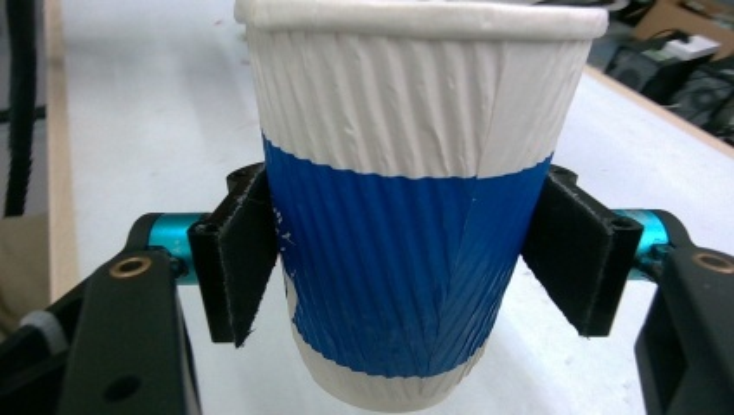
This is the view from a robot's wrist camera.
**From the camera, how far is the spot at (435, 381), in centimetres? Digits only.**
8.9

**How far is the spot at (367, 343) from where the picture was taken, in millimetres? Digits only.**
81

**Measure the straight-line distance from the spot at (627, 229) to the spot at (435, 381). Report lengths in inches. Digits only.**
2.1

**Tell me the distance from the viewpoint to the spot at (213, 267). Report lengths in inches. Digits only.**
2.7

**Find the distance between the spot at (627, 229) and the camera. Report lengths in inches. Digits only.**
2.7

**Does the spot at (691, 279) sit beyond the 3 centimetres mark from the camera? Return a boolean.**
True

